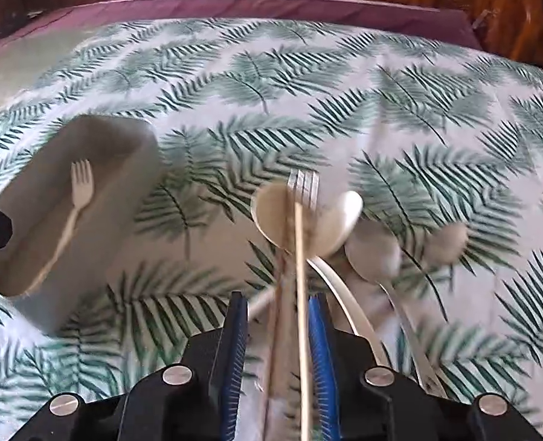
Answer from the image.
Operator: What's the spatial distance between pixel (x=204, y=56) and pixel (x=227, y=41) (cm)? No need to be exact.
Robot: The direct distance between pixel (x=204, y=56) and pixel (x=227, y=41) works out to 6 centimeters.
Operator: Tell me if pixel (x=141, y=415) is beyond 4.4 centimeters from the camera.
Robot: yes
Operator: From the camera, how far is pixel (x=102, y=240) (cm)? No need to be exact.
Robot: The distance between the lens and pixel (x=102, y=240) is 28 centimeters.
Operator: How far back from the lens is pixel (x=227, y=41) (cm)? No need to be exact.
Robot: Looking through the camera, pixel (x=227, y=41) is about 57 centimeters away.
